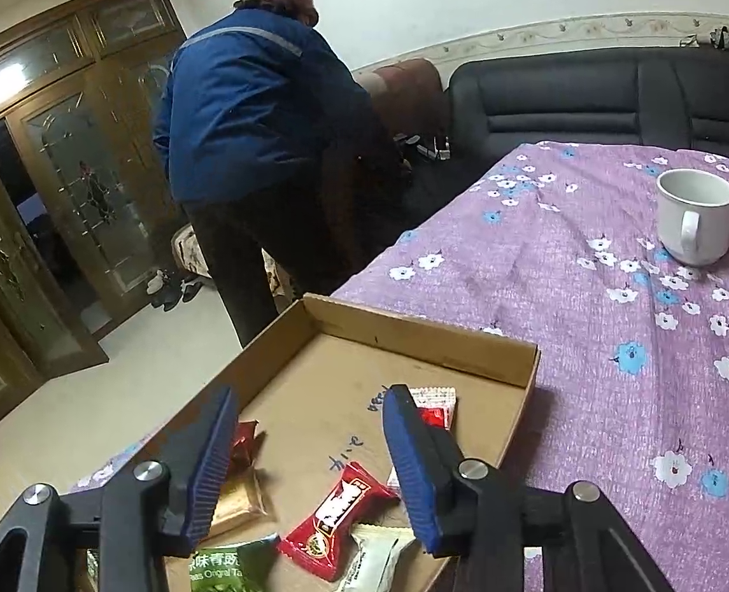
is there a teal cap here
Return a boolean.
false
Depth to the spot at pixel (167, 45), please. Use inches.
98 inches or so.
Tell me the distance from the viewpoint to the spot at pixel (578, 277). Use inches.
Maybe 12 inches.
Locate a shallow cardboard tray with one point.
(414, 326)
